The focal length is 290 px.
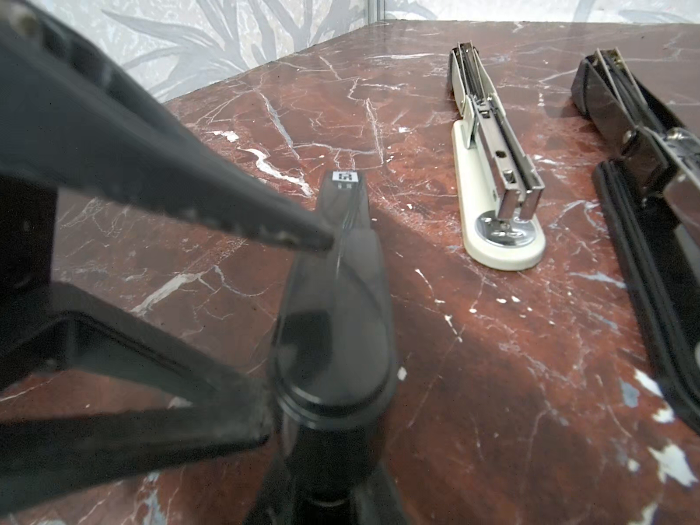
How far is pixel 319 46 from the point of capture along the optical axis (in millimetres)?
549

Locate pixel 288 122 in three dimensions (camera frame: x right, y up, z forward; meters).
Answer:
(-0.070, 0.145, 0.324)

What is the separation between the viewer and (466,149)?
22.5 cm

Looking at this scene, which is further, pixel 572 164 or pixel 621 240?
pixel 572 164

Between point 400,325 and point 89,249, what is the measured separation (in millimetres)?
231

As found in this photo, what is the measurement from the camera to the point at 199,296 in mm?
163

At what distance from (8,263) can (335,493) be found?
96 millimetres

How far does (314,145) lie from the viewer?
0.913 feet

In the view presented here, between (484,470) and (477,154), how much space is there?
7.21 inches

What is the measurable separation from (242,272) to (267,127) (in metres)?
0.21

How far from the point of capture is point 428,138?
26.3 centimetres

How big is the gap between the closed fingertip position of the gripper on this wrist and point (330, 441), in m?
0.05

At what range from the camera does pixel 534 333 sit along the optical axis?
13.4 centimetres

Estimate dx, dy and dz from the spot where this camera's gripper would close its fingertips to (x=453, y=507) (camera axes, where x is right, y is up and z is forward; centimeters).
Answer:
(4.2, -2.1, 0.3)

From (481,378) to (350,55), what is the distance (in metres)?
0.50

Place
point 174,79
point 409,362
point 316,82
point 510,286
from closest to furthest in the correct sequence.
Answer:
point 409,362, point 510,286, point 316,82, point 174,79

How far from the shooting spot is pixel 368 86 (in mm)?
368

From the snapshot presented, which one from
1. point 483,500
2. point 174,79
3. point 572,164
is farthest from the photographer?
point 174,79

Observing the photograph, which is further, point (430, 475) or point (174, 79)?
point (174, 79)

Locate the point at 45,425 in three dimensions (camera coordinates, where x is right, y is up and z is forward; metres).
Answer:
(-0.054, -0.027, 0.047)

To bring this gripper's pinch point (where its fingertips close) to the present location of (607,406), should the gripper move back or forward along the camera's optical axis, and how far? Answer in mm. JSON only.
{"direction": "forward", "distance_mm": 20}

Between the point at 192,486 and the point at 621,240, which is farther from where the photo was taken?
the point at 621,240

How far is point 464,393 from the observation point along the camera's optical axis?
0.391 ft

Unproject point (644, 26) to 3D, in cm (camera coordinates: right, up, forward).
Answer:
(34.4, 26.1, 38.8)

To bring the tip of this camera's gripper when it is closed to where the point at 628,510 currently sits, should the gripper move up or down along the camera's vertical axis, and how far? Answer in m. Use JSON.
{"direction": "down", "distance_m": 0.017}

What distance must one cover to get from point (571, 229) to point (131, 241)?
283 millimetres

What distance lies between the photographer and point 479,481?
0.330ft
